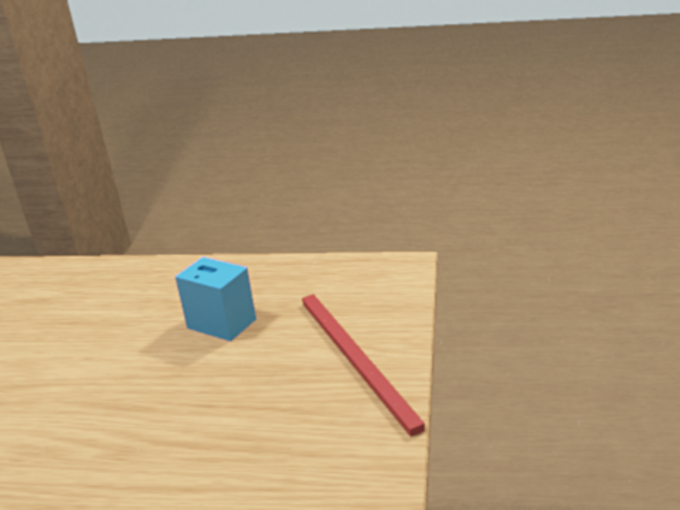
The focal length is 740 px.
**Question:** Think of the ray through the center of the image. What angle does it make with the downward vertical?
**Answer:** approximately 61 deg

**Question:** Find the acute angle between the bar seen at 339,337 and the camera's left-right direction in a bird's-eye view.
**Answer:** approximately 65 deg

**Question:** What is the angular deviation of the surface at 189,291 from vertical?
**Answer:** approximately 0 deg

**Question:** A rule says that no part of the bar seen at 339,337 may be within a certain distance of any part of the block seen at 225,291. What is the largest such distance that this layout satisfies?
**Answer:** approximately 61 mm

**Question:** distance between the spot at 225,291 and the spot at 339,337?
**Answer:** approximately 140 mm

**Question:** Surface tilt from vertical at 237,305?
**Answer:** approximately 0 deg

